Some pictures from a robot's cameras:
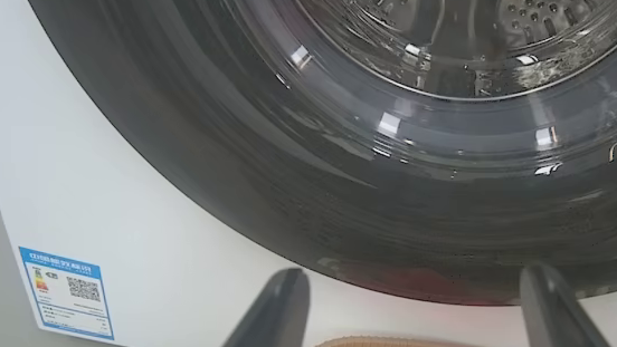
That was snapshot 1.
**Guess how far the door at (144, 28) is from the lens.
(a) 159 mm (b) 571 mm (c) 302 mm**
c

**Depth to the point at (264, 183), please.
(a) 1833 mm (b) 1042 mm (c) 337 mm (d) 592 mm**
c

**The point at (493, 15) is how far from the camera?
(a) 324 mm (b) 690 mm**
a

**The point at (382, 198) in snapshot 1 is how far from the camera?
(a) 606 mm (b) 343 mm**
b

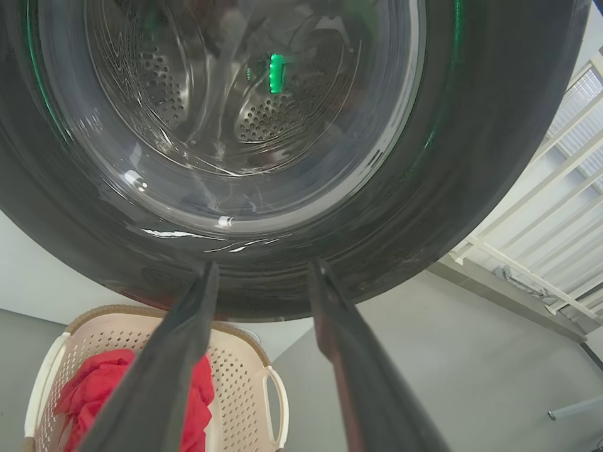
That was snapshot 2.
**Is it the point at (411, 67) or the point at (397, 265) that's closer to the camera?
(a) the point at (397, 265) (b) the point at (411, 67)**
b

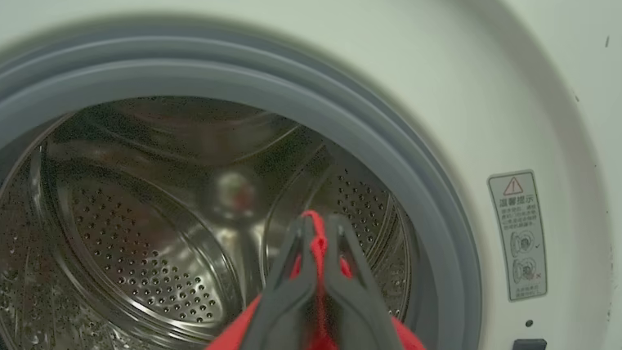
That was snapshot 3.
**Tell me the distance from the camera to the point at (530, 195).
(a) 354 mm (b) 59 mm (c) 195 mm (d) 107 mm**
c

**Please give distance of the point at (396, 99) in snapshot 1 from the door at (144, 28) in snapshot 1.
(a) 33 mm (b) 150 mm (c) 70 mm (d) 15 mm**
b

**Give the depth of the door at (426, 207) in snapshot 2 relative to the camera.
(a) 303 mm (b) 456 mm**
a

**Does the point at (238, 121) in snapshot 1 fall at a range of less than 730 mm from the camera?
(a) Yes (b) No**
a

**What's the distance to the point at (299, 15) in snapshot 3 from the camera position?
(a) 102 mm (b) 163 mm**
b

